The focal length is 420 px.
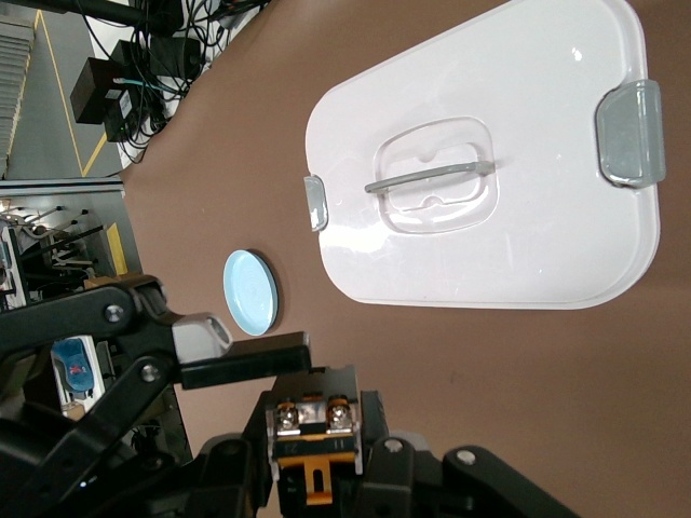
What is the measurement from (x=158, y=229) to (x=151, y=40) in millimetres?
491

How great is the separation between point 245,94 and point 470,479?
0.833 m

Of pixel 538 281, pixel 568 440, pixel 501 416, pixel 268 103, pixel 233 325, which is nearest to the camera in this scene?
pixel 538 281

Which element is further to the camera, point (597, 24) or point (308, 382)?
point (597, 24)

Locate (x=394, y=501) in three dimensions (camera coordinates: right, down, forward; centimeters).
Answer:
(1.0, 5.1, 8.7)

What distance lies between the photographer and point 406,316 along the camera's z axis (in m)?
0.621

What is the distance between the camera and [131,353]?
163 mm

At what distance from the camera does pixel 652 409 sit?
0.420 meters

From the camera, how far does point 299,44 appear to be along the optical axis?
0.683m

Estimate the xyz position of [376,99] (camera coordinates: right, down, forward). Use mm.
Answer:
(27, -157, 407)

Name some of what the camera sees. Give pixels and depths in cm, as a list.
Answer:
- orange switch (313, 452): 12.2 cm

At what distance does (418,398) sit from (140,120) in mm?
1002

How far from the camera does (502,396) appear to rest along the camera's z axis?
0.534 metres

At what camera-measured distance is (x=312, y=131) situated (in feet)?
1.547

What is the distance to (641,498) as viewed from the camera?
0.441 metres

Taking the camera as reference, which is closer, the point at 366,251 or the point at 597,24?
the point at 597,24

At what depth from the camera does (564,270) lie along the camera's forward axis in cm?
31.4

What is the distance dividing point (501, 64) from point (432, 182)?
10.9 cm
